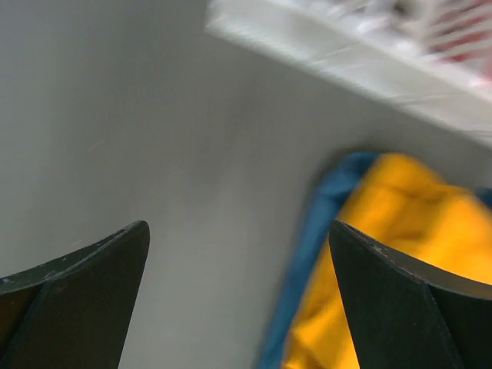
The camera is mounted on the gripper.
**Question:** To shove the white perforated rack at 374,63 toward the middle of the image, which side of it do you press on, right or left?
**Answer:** right

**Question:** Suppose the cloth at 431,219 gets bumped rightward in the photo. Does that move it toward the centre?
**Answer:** no

